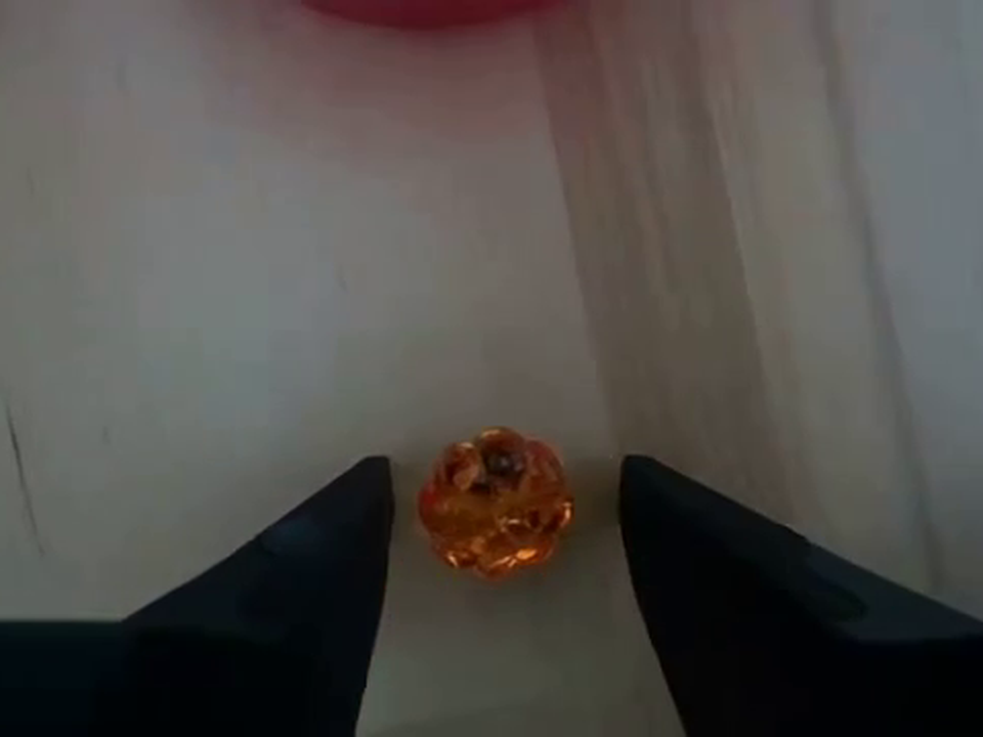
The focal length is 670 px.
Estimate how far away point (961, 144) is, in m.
0.114
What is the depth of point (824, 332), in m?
0.113
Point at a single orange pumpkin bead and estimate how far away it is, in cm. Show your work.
Position in the image: (492, 502)
Opposite edges: (426, 534), (563, 474)
Size in the image = sqrt((563 - 426)^2 + (534 - 474)^2) = 150 px
Actual size ≈ 2.4 cm
Distance from the camera = focal length * actual size / size in the image = 670 * 2.4 / 150 = 10.7 cm
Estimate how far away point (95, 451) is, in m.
0.110
